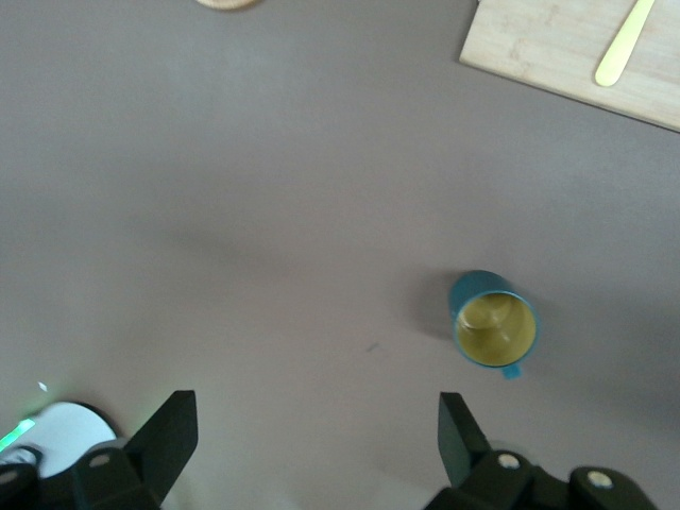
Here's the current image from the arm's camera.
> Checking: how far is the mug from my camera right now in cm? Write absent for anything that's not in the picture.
48.3 cm
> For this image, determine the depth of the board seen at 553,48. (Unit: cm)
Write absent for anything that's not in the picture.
41.5 cm
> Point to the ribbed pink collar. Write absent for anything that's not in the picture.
absent
